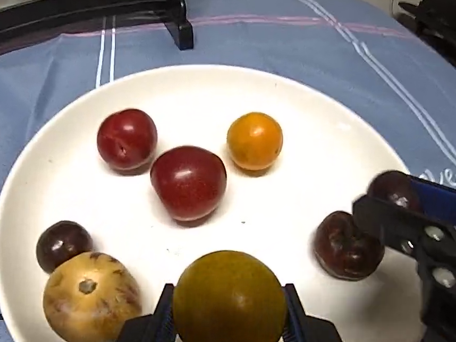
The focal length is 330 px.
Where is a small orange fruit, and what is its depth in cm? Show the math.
Position in the image: (254, 140)
Opposite edges: (255, 112), (255, 173)
Apparent size = 173 − 112 = 61 px
True size ≈ 3.8 cm
Depth = focal length × true size / apparent size = 330 × 3.8 / 61 = 20.6 cm
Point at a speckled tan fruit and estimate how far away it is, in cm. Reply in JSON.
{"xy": [91, 299], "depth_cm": 12.3}
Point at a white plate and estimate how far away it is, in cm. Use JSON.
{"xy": [334, 121], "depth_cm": 23.1}
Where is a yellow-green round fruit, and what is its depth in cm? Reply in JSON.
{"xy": [229, 311], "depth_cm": 9.0}
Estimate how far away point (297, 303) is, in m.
0.100
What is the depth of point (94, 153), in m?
0.205
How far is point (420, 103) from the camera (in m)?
0.305
